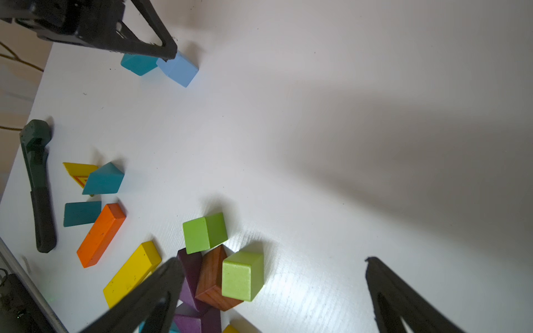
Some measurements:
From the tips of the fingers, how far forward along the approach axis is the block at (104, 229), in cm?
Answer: 12
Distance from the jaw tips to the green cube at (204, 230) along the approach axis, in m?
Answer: 0.07
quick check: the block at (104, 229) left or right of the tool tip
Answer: left
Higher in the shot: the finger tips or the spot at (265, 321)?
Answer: the finger tips
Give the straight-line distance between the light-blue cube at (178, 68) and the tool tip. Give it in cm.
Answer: 24
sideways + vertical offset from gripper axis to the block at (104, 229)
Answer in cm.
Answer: 22 left; 10 down
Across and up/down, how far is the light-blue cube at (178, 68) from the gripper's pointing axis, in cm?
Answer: 11 left; 8 up
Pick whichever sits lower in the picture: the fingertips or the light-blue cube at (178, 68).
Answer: the fingertips
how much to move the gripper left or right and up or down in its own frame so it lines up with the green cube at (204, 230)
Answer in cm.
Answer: 6 left; 5 down
